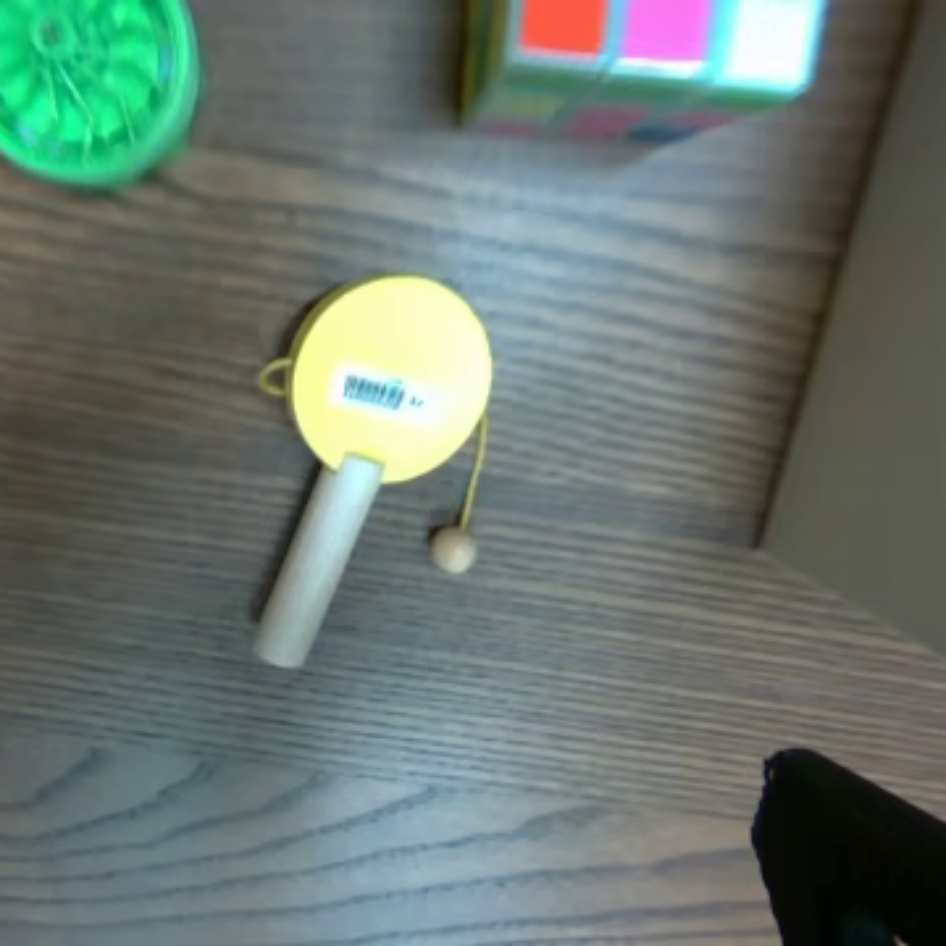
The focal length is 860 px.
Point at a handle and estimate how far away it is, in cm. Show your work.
Pixel: (348, 487)
Edges: (272, 664), (358, 458)
Apparent size = √((358 - 272)² + (664 - 458)²) = 223 px
True size ≈ 5.7 cm
Depth = focal length · true size / apparent size = 860 · 5.7 / 223 = 22.0 cm
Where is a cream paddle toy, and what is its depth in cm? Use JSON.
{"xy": [387, 366], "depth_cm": 20.0}
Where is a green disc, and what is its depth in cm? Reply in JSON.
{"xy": [72, 67], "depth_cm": 18.0}
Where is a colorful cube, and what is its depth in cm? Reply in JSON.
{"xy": [603, 69], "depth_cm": 15.2}
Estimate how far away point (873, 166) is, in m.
0.209
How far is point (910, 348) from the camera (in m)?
0.182
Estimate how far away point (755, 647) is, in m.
0.237
